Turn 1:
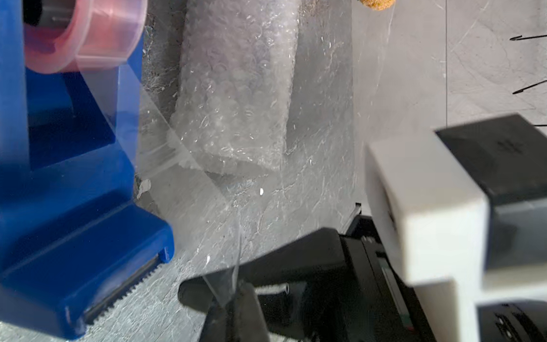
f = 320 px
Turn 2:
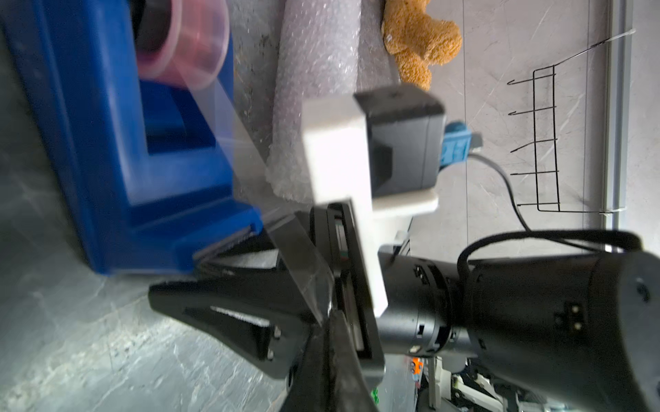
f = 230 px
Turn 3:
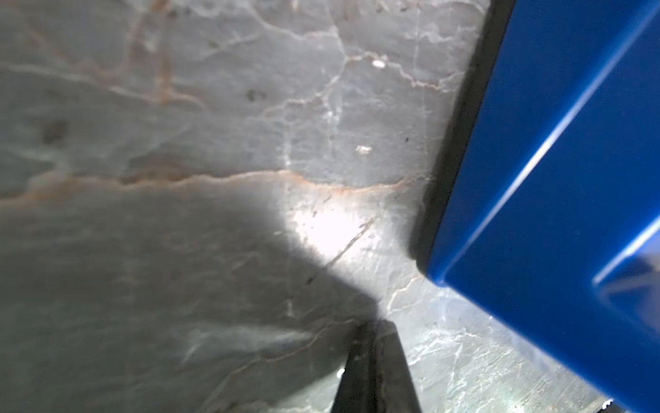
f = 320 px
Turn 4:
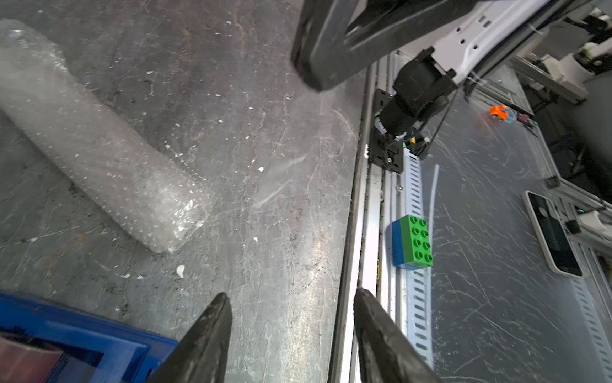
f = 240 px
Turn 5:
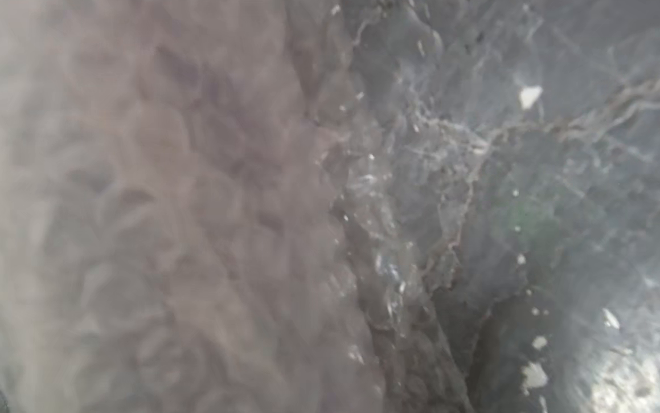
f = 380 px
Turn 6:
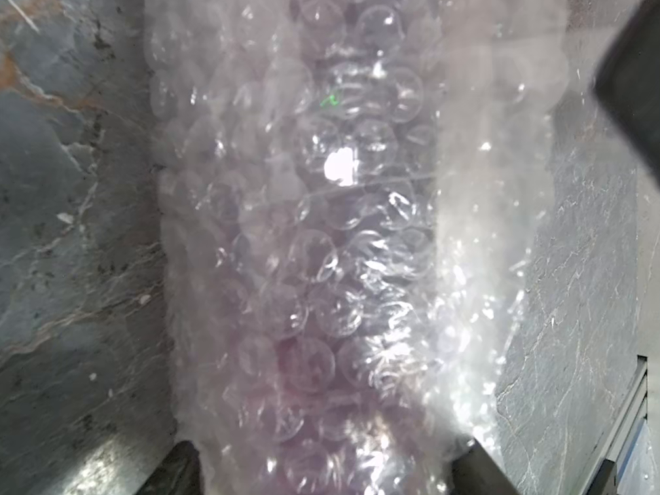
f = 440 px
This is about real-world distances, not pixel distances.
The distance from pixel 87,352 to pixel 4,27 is 2.6 in.
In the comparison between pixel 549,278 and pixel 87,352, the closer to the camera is pixel 87,352.
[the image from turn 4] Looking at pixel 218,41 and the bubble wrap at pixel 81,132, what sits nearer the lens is the bubble wrap at pixel 81,132.
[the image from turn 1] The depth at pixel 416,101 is 29.8 in.
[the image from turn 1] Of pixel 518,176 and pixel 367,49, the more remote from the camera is pixel 367,49.
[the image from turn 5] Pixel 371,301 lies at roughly 4.1 in from the camera.
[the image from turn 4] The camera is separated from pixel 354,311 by 3.7 in.
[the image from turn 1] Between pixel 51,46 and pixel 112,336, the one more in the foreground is pixel 51,46.
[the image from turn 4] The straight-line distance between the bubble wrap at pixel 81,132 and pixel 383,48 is 11.2 in.
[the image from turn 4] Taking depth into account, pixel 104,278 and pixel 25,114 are 6.8 in apart.
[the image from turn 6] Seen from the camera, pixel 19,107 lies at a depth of 3.4 in.
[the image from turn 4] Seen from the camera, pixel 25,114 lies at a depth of 8.5 in.
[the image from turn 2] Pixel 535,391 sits 4.1 in from the camera.
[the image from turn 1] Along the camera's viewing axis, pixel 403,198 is 3.6 in out.
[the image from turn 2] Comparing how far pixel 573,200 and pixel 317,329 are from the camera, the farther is pixel 573,200.
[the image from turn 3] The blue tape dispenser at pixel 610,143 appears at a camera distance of 2.0 in.
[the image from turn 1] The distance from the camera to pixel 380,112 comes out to 31.1 in.
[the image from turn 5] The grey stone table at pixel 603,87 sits 3.6 in from the camera.
